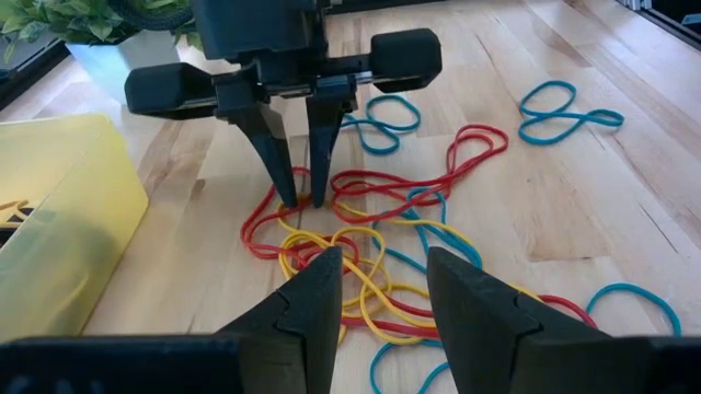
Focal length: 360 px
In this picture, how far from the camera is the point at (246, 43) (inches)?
Roughly 6.1 in.
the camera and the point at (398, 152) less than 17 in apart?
yes
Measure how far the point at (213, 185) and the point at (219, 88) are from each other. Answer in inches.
Approximately 3.3 in.
